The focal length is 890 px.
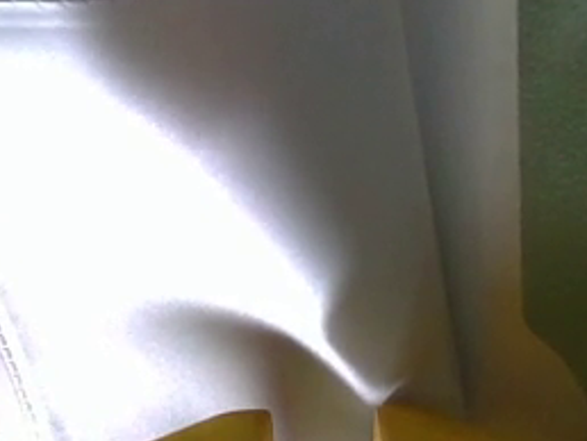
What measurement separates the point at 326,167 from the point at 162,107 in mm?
15

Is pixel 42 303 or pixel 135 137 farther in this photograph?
pixel 42 303

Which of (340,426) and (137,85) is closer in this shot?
(137,85)

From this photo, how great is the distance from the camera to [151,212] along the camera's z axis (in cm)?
8.5

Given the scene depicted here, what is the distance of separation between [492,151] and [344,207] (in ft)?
0.05

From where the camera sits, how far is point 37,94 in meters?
0.08

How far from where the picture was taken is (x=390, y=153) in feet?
0.26

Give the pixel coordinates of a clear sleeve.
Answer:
[151, 185]

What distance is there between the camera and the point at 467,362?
8.9cm

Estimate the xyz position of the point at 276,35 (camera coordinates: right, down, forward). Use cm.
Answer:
(-0.1, -1.5, 7.1)

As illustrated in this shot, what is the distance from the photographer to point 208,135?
75 millimetres

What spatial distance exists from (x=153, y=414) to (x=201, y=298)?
2.2 centimetres

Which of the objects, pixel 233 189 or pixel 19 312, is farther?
pixel 19 312

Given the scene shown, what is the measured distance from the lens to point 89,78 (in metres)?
0.07

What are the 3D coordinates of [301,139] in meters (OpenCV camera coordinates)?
(0.001, -0.007, 0.076)

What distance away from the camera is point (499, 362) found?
0.09 meters

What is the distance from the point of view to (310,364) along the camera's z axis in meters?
0.09
